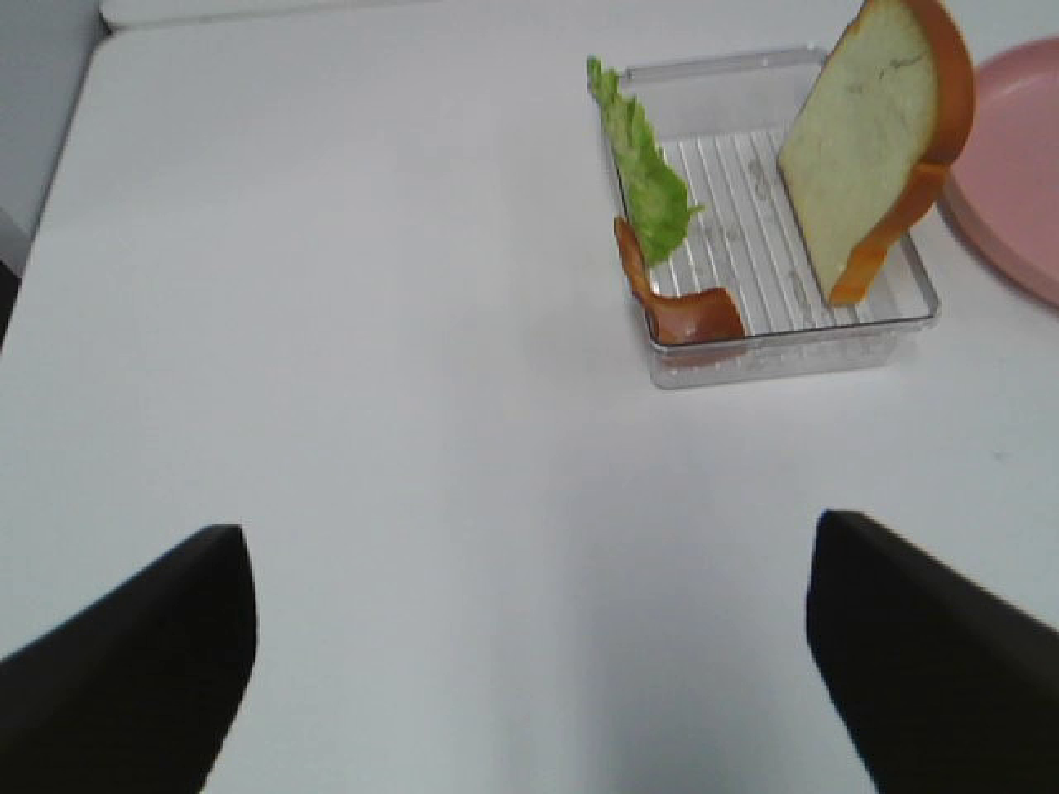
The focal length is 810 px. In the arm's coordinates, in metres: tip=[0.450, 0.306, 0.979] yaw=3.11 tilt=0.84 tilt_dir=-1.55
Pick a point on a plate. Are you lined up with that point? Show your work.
Plate: pixel (1001, 191)
Where the gripper would land, going straight down: (544, 712)
Offset right in the image ≈ 0.255 m
Offset up in the image ≈ 0.268 m
Image right, in the arm's axes = (cos(yaw), sin(yaw)) = (cos(3.11), sin(3.11)) = (-1.000, 0.032)
Image up, in the arm's axes = (-sin(yaw), cos(yaw)) = (-0.032, -1.000)
Move = offset right · image right + offset up · image up = 0.255 · (-1.000, 0.032) + 0.268 · (-0.032, -1.000) = (-0.264, -0.260) m
New position = tip + move = (0.450, 0.306) + (-0.264, -0.260) = (0.186, 0.046) m
Distance to move = √((-0.264)² + (-0.260)²) = 0.371 m
Lined up (within 0.02 m)? 0.371 ≥ 0.02, so no
